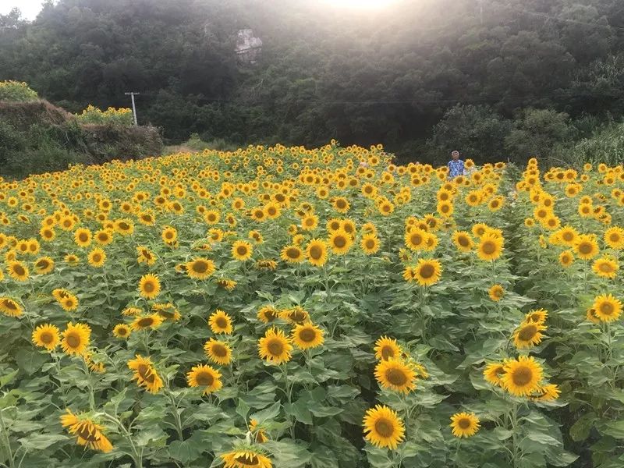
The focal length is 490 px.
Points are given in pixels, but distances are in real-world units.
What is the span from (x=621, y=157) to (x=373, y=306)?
1188 centimetres

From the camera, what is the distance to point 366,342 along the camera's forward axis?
8.73ft

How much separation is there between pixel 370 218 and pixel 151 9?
55.4m

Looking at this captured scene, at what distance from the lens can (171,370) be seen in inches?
80.1

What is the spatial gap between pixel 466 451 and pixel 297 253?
1593 mm

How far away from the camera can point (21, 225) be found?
572 centimetres

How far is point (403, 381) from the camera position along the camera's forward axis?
6.10ft

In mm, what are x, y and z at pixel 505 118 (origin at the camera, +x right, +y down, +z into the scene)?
(11296, -6778, 28672)

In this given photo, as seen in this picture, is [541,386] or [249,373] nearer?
[541,386]

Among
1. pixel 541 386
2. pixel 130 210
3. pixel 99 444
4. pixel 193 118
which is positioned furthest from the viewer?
pixel 193 118

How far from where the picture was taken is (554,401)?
2.04 metres

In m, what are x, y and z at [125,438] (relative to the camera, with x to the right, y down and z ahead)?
(-0.68, 0.75, 1.79)

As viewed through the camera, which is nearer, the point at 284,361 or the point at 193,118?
the point at 284,361

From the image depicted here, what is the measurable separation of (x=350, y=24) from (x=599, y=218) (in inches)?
1555

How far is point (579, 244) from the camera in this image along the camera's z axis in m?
3.17

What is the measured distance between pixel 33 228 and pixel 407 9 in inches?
1412

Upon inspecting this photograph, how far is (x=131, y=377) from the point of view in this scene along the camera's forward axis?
2.23m

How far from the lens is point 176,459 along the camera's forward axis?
72.3 inches

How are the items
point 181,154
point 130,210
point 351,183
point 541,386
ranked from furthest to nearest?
1. point 181,154
2. point 351,183
3. point 130,210
4. point 541,386

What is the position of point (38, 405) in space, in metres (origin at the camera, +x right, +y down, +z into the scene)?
(-1.22, 0.77, 2.19)

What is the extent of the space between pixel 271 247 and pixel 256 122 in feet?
137

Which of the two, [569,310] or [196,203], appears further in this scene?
[196,203]

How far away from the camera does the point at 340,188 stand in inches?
241
